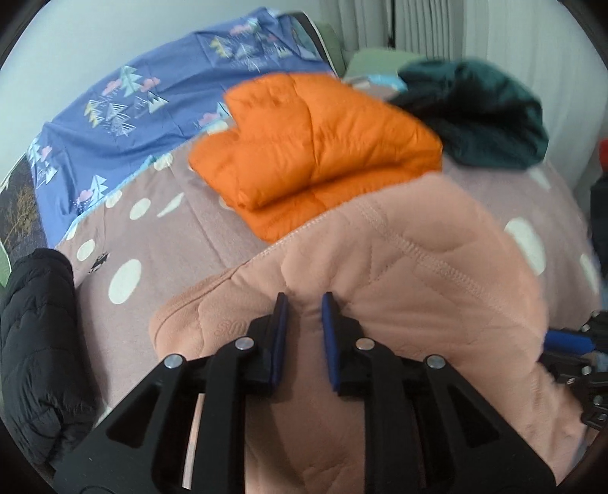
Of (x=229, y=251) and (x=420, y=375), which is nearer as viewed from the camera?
(x=420, y=375)

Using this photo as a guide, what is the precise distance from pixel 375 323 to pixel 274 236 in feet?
0.408

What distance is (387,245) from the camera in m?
0.127

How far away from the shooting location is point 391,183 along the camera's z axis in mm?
209

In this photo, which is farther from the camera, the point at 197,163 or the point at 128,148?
the point at 128,148

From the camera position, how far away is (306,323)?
0.111m

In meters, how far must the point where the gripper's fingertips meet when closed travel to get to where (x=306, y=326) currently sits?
0.021

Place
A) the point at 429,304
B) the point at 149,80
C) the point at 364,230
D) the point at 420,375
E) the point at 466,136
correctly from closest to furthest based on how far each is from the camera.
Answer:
the point at 420,375
the point at 429,304
the point at 364,230
the point at 466,136
the point at 149,80

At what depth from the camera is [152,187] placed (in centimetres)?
52.5

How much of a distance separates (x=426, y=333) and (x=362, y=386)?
0.051m

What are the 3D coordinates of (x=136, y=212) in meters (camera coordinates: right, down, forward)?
(-0.416, -0.073, 0.469)

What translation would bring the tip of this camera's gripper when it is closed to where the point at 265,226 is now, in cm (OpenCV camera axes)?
(-3.5, -4.8, 7.7)

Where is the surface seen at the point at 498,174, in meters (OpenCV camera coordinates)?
(0.283, -0.098, 0.245)

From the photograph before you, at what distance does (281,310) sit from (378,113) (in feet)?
0.644

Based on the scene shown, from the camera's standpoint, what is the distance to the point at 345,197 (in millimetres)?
203

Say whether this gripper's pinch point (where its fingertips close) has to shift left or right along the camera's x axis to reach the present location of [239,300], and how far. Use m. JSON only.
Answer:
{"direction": "left", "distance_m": 0.035}

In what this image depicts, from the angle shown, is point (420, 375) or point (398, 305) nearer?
point (420, 375)

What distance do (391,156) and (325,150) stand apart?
0.064 metres

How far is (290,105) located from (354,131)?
0.227 ft

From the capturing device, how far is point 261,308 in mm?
118

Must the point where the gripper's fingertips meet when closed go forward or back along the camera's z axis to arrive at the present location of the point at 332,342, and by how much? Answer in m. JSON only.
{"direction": "back", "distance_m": 0.045}

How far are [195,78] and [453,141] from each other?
943 mm

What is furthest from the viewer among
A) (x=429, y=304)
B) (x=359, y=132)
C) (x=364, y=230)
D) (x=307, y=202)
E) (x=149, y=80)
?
(x=149, y=80)

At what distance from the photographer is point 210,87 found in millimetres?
740

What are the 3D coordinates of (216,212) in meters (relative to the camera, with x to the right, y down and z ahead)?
(-0.114, -0.039, 0.288)

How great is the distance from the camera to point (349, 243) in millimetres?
132

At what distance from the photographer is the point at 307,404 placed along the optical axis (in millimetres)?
85
